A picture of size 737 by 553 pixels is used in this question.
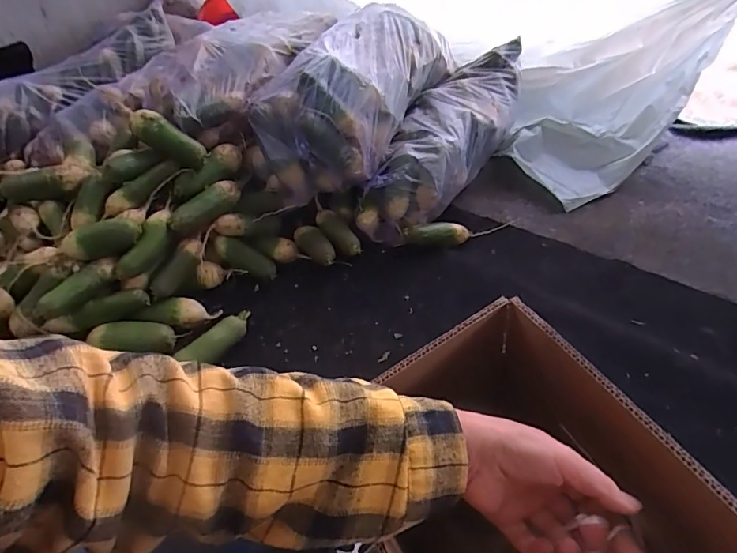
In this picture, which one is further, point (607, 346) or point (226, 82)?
point (226, 82)

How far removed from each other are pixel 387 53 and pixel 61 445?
110.4 cm

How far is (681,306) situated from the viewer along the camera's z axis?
991 millimetres

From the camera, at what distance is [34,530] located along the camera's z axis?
23.8cm

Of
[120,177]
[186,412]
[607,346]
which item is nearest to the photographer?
[186,412]

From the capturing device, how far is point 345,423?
28.4 cm

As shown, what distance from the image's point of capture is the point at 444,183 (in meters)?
1.078

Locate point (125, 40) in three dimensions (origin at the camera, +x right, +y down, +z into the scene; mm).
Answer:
(-846, -823, 1609)

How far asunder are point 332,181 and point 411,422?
0.809m

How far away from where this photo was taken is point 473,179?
1.248 metres

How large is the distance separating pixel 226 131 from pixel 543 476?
3.440 ft

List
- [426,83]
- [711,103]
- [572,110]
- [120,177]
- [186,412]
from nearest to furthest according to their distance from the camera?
[186,412] < [120,177] < [426,83] < [572,110] < [711,103]

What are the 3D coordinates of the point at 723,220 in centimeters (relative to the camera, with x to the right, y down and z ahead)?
(91.5, -14.5, 118.7)

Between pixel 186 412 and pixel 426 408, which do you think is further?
pixel 426 408

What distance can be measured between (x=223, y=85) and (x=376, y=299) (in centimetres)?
61.6

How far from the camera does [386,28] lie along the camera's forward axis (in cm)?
114.0

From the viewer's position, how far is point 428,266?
1.052 meters

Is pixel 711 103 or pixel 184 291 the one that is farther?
pixel 711 103

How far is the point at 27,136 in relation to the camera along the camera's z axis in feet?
4.720

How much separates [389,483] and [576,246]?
3.253ft

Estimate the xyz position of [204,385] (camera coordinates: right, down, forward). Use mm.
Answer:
(-99, 66, 279)

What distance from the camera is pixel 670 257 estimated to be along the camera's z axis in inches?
43.54

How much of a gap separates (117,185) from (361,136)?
55.3 centimetres
